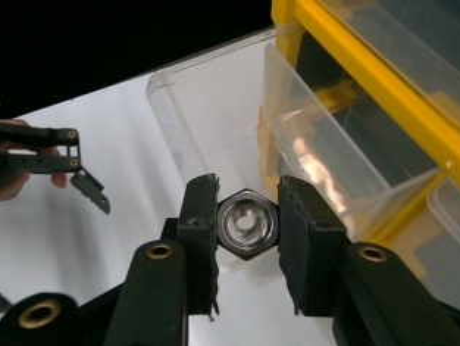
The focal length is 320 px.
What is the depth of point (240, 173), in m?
0.38
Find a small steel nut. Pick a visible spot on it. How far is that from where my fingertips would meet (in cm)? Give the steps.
Where the fingertips would meet: at (240, 195), depth ≈ 11.2 cm
Small steel nut: at (247, 218), depth ≈ 9.1 cm
Forward = object depth - fingertip depth = 9.1 - 11.2 = -2.1 cm
Right of the fingertips ≈ 0.0 cm
Down from the fingertips ≈ 0.5 cm
Total distance = sqrt(forward^2 + right^2 + down^2) = sqrt((-2.1)^2 + 0.0^2 + 0.5^2) = 2.2 cm
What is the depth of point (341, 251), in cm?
7.3
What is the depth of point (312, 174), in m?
0.20
